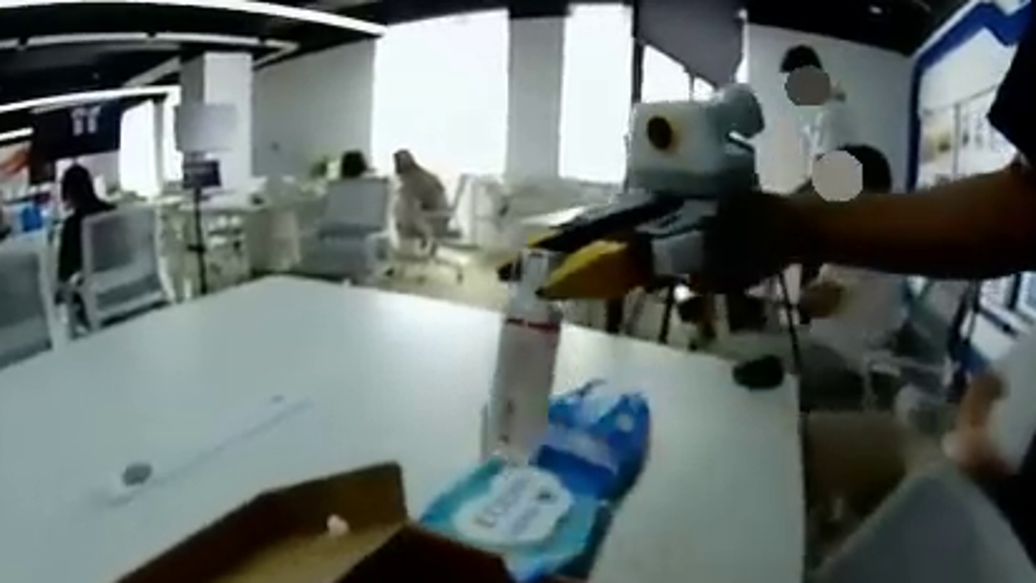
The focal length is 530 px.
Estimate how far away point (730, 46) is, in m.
1.002
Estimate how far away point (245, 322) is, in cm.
93.0
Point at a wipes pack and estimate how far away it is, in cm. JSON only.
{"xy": [539, 513], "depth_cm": 40.0}
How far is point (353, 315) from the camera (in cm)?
96.9
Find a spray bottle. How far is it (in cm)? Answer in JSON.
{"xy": [529, 340], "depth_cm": 27.3}
